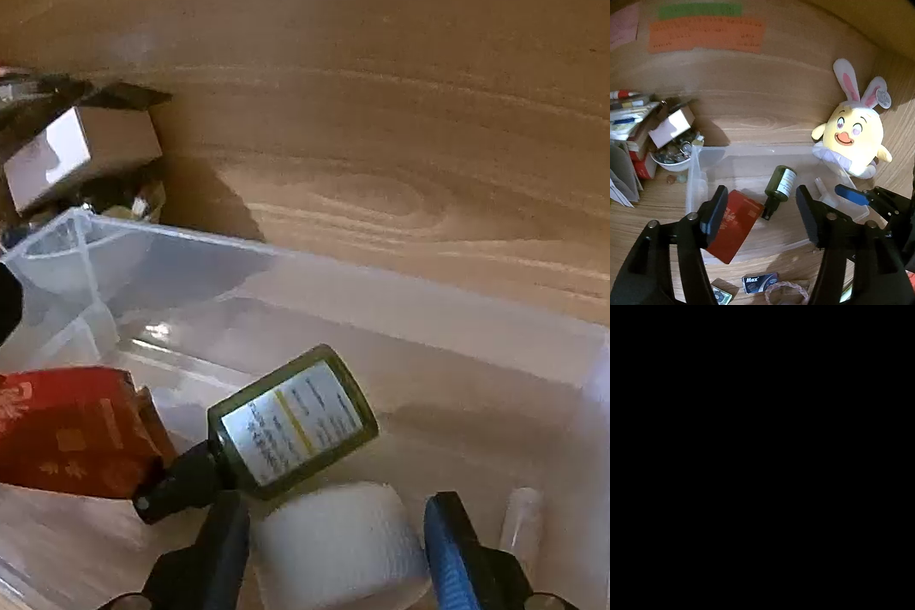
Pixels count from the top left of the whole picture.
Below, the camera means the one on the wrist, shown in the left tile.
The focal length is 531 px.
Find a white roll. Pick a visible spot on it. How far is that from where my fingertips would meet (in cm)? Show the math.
Where the fingertips would meet: pixel (337, 524), depth: about 12.9 cm
White roll: pixel (343, 564), depth: about 10.4 cm
Ahead = object depth - fingertip depth = 10.4 - 12.9 = -2.5 cm
Right of the fingertips: about 0.1 cm
Down from the fingertips: about 0.2 cm
Straight-line distance = sqrt(ahead^2 + right^2 + down^2) = sqrt((-2.5)^2 + 0.1^2 + 0.2^2) = 2.5 cm
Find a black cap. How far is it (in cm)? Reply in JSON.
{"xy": [183, 483], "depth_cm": 18.7}
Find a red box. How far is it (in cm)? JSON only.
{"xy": [0, 426], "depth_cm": 16.4}
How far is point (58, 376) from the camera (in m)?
0.197
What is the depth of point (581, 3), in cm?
18.2
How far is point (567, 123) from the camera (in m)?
0.224
